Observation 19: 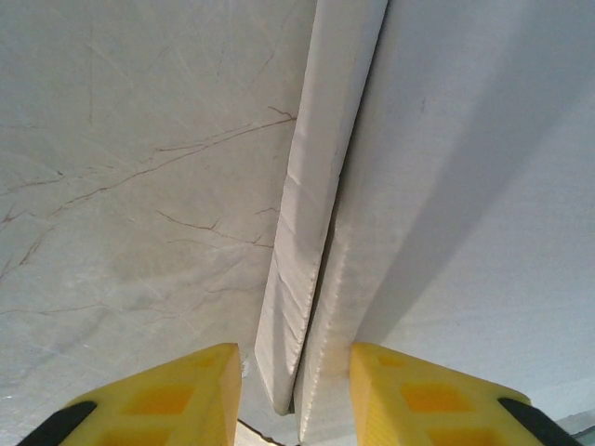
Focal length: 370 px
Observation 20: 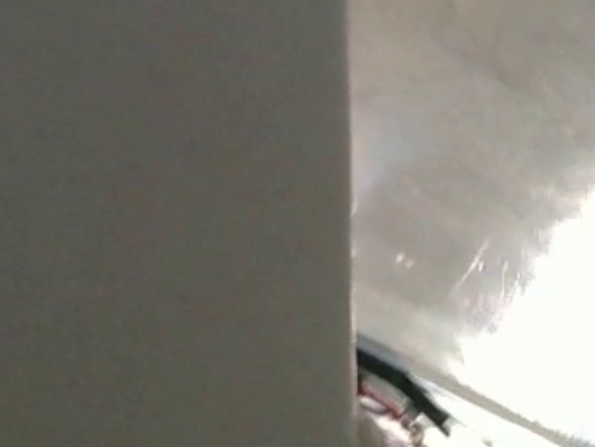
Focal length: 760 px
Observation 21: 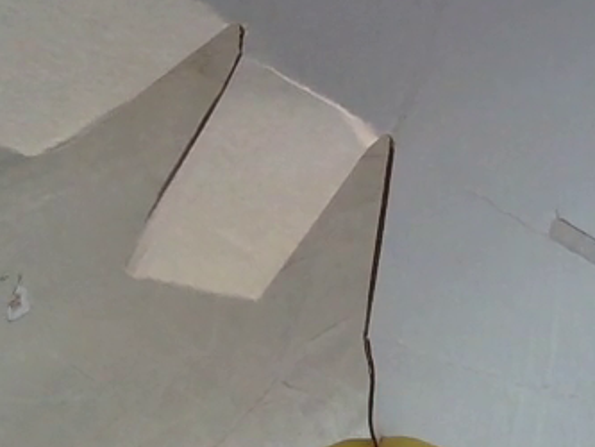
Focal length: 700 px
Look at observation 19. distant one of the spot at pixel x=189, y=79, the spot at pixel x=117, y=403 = the spot at pixel x=189, y=79
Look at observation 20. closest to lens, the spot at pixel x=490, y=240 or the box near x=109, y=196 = the box near x=109, y=196
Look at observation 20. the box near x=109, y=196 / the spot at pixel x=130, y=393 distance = 1.4 cm
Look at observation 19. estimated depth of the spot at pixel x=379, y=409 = 6.5 cm
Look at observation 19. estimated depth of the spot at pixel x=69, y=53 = 7.9 cm
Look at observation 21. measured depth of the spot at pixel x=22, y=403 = 18.9 cm
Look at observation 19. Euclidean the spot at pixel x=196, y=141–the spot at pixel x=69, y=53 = 3.3 cm
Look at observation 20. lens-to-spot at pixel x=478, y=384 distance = 35.5 cm
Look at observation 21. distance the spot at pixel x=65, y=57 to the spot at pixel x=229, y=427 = 14.4 cm
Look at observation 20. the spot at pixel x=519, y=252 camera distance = 20.3 cm
